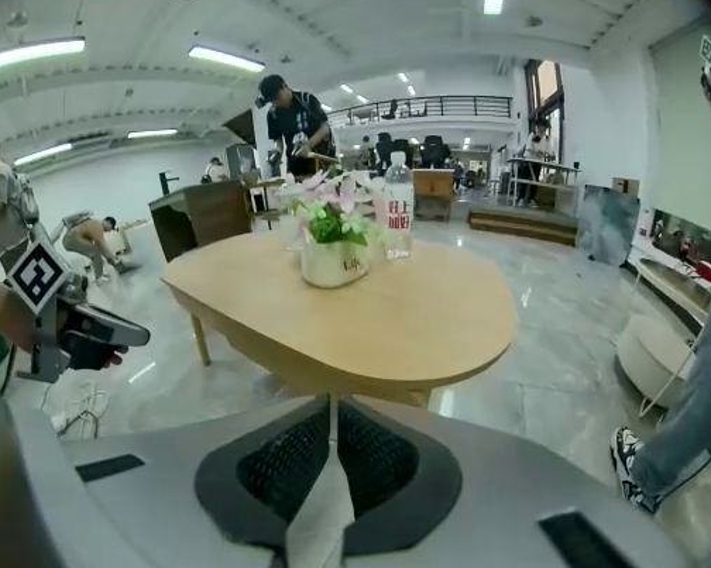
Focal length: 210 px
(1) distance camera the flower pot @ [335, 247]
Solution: 0.338 metres
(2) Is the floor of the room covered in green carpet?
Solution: No, it's a shiny, pale floor.
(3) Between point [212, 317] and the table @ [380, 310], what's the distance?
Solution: 0.316 metres
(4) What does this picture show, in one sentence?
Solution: A fisheye view from a gripper shows a light wooden table holding a potted arrangement of flowers and a clear bottle, in a large bright room where several people are busy.
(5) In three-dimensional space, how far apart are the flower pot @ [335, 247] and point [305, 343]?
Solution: 0.164 metres
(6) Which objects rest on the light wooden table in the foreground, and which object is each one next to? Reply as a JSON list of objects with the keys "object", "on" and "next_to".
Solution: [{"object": "white flower pot", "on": "light wooden table", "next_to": "clear bottle"}, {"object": "clear bottle", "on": "light wooden table", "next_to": "white flower pot"}]
